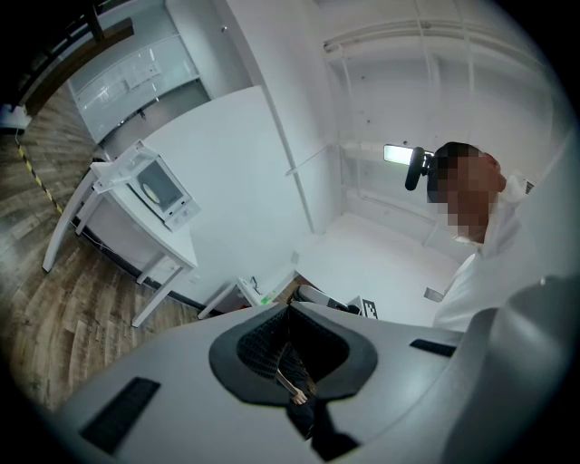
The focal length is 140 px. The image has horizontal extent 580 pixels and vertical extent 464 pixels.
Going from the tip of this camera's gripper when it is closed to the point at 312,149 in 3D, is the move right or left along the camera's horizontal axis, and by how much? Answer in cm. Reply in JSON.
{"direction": "right", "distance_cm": 29.5}

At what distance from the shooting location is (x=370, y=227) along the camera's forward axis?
2.402m

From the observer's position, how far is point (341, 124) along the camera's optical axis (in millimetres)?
1701

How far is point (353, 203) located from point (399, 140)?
138.9 cm

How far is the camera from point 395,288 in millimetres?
1635

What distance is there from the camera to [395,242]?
2.070m

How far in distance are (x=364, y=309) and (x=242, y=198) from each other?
144.2 centimetres

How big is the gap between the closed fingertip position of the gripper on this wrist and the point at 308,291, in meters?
0.144

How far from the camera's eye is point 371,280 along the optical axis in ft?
5.989

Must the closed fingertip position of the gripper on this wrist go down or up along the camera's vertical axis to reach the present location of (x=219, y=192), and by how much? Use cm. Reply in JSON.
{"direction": "up", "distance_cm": 46.0}

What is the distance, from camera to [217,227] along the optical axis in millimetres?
1345

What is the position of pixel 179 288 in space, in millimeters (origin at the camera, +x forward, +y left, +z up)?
(1291, 1285, -641)

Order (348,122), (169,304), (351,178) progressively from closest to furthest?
(169,304)
(348,122)
(351,178)

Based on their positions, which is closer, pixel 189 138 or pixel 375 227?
pixel 189 138

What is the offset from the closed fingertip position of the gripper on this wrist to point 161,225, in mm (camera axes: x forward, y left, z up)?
(558, 802, 109)

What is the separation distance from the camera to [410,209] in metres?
1.788

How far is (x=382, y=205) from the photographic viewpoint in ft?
6.915

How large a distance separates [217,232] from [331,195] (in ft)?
6.198

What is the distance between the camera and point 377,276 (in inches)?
71.94

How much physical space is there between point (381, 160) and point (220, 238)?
2.431 meters

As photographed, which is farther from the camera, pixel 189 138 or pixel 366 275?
pixel 366 275

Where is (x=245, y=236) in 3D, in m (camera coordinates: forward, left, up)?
(1.619, 0.540, -0.035)

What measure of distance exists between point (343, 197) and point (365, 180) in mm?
532

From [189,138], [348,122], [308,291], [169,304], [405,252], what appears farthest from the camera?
[405,252]

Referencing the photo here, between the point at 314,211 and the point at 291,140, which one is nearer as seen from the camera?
the point at 291,140

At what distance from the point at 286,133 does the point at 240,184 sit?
0.775m

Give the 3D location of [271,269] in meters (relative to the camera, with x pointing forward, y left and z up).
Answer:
(2.181, 0.295, -0.581)
